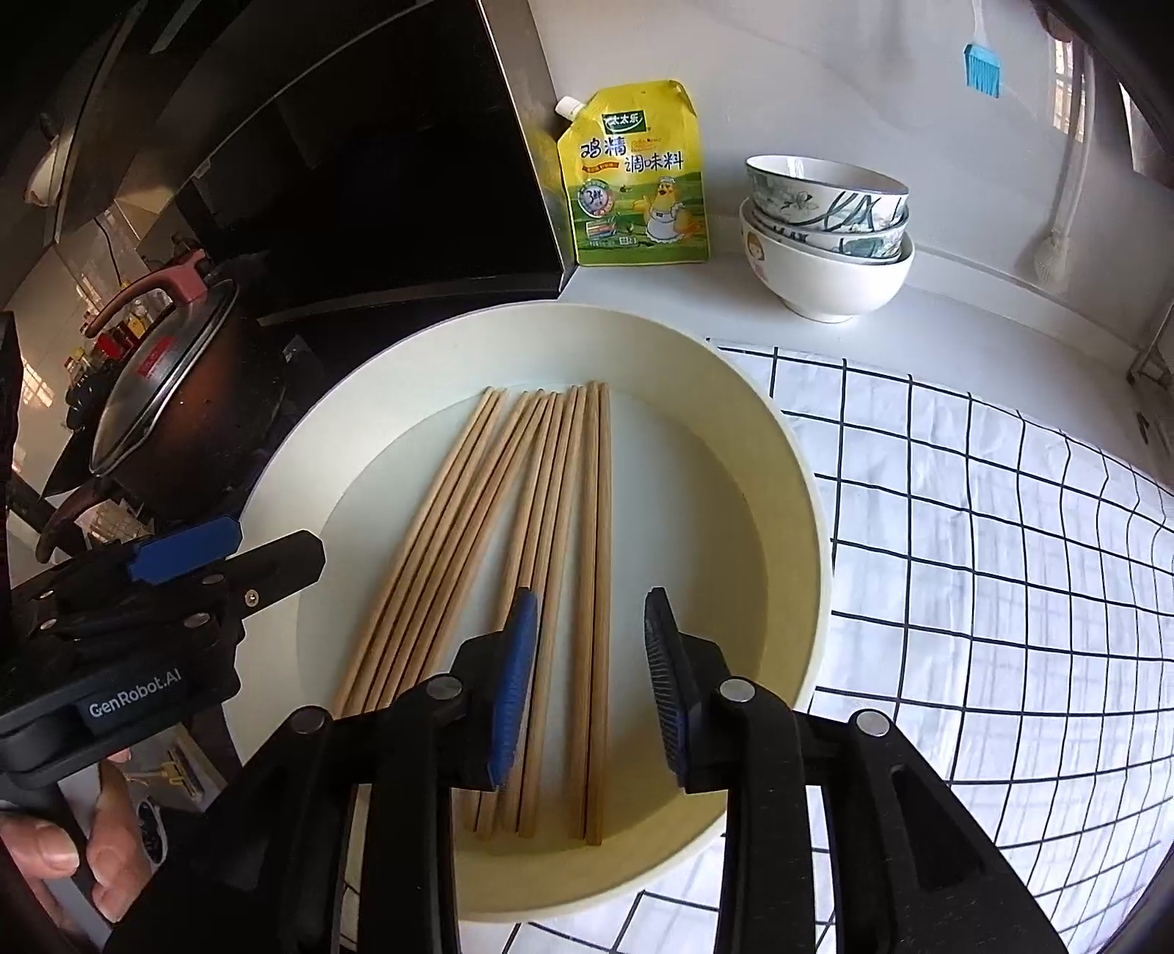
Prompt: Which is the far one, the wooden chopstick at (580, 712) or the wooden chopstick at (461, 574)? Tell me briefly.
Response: The wooden chopstick at (461, 574) is farther.

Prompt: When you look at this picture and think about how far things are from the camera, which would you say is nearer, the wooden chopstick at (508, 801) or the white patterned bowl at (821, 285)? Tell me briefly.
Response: I'd say the wooden chopstick.

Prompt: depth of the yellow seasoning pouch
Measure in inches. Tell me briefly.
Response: Around 12 inches.

